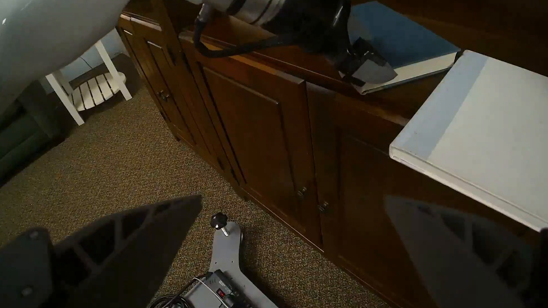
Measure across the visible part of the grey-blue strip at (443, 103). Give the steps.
Physical size ≈ 3.6 cm
Edges: (431, 94), (456, 112)
Size in the image = sqrt((456 - 431)^2 + (112 - 94)^2) = 31 px
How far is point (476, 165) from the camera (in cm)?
23.5
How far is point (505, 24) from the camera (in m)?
0.426
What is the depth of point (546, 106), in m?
0.275
